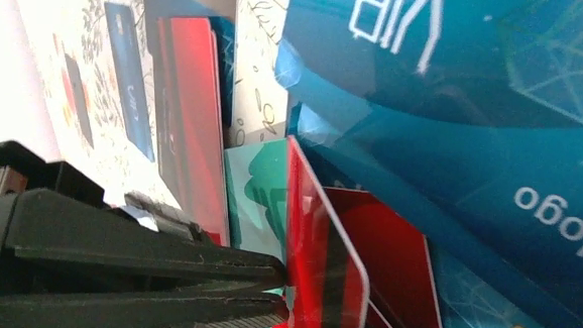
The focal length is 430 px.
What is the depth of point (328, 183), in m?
0.107
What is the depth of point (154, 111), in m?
0.226
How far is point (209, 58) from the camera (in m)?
0.150
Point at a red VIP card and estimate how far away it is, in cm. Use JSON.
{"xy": [189, 104], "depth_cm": 17.7}
